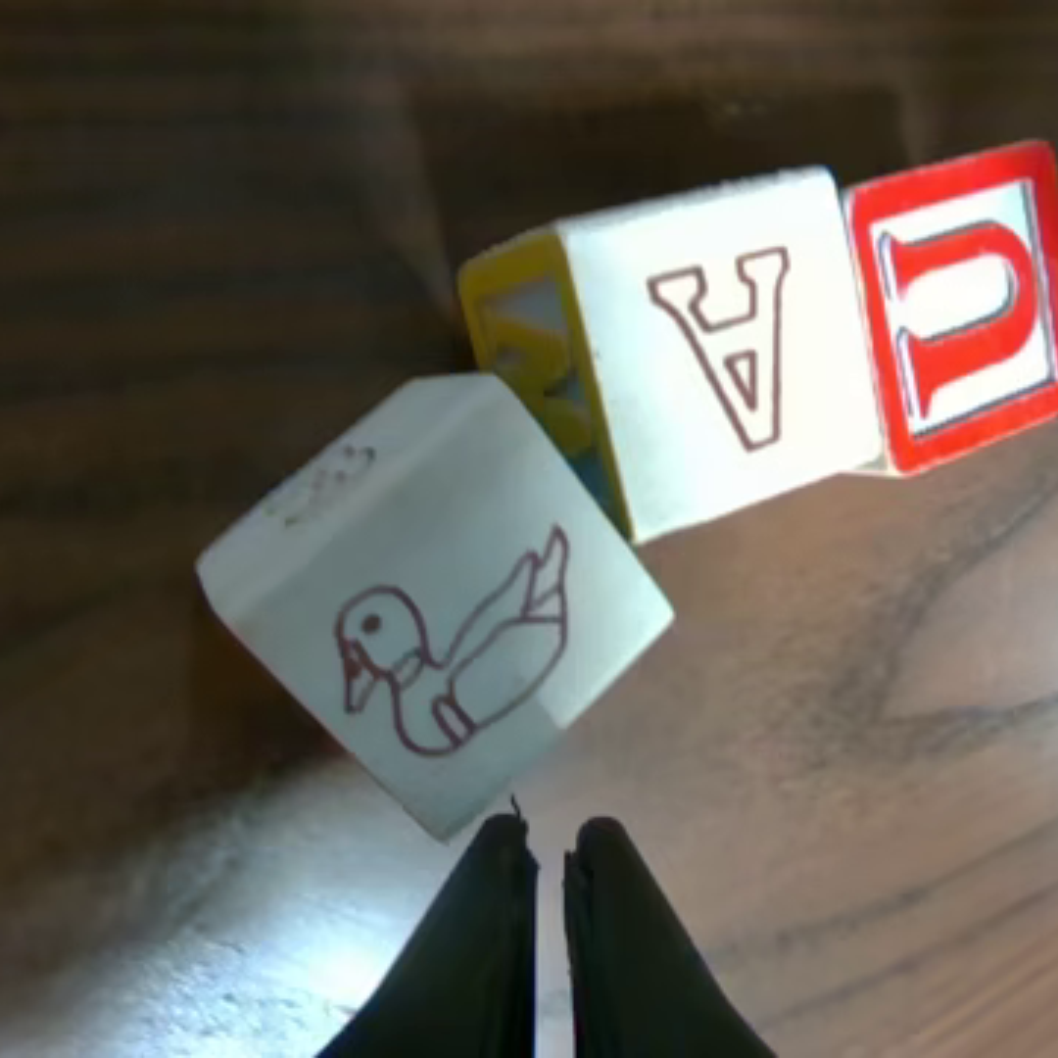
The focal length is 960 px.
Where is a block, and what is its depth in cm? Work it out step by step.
Position in the image: (430, 586)
Opposite edges: (308, 710), (572, 476)
Size in pixels = √((572 - 308)² + (710 - 476)²) = 353 px
Actual size ≈ 2.9 cm
Depth = focal length · actual size / size in pixels = 960 · 2.9 / 353 = 7.9 cm
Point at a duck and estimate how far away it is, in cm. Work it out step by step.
Position in the image: (456, 689)
Opposite edges: (345, 692), (568, 618)
Size in pixels = √((568 - 345)² + (692 - 618)²) = 235 px
Actual size ≈ 2.0 cm
Depth = focal length · actual size / size in pixels = 960 · 2.0 / 235 = 8.2 cm
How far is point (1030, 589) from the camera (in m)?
0.153
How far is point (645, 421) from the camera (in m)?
0.087
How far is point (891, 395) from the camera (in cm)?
9.7
